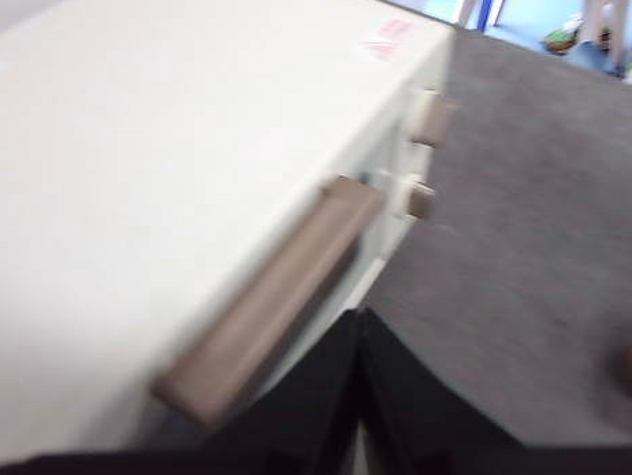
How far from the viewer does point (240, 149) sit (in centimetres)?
29.4

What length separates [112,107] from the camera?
0.311 meters

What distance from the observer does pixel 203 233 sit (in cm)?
26.0

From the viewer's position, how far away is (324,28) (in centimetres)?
36.6

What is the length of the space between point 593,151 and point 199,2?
0.427 metres

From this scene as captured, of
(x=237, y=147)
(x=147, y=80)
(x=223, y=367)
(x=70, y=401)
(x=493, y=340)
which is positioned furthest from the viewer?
(x=493, y=340)

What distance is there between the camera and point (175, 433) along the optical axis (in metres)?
0.275

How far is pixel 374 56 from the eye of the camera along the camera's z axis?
0.350 metres

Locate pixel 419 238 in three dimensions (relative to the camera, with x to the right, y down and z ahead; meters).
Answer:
(0.089, 0.001, 0.529)

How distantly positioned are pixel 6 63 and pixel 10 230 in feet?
0.394

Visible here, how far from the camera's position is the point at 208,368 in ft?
0.771

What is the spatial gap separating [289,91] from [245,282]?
0.116m

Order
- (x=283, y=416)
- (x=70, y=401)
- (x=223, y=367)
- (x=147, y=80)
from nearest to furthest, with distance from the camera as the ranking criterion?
(x=283, y=416) < (x=70, y=401) < (x=223, y=367) < (x=147, y=80)

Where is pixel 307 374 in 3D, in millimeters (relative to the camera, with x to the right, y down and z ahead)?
(-1, 22, 101)

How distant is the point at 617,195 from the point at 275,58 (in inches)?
15.28

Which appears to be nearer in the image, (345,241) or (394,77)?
(345,241)

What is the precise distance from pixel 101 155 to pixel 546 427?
1.085 feet

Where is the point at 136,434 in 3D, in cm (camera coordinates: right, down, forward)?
(-6.6, 7.3, 24.1)

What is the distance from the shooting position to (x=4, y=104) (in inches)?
12.17

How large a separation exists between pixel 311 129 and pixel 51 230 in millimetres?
124

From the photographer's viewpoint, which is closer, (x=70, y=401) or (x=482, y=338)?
(x=70, y=401)

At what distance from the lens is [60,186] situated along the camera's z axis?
0.275m

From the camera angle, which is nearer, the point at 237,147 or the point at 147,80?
the point at 237,147
